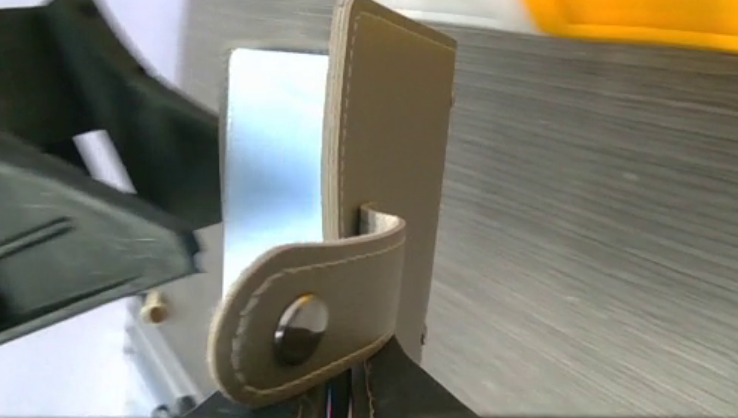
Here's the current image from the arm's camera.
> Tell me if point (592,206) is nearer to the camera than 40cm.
yes
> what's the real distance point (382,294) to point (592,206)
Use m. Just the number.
0.171
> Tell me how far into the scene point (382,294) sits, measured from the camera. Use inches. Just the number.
4.0
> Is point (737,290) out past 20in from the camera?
no
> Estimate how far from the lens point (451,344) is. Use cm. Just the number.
31.5
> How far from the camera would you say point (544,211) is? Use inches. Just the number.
10.6
